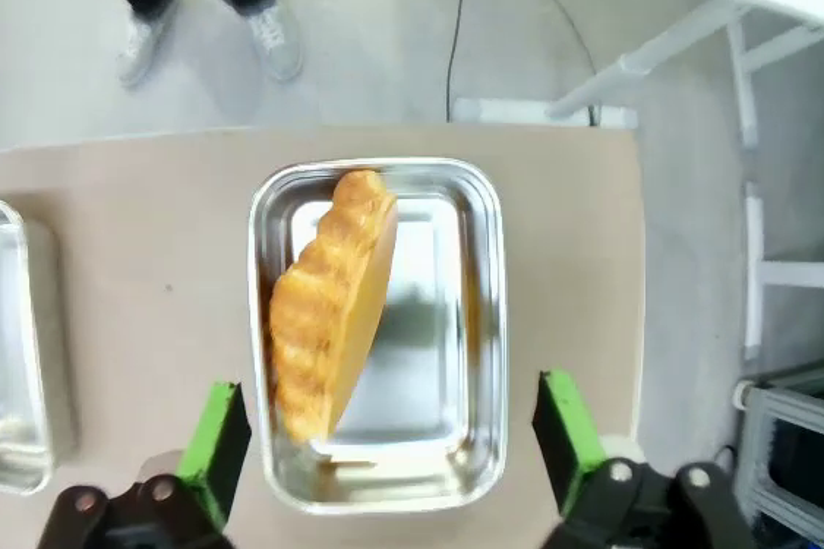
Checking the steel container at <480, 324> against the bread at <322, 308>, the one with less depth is the bread.
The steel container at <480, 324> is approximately 12.6 cm in width.
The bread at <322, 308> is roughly 5.7 cm across.
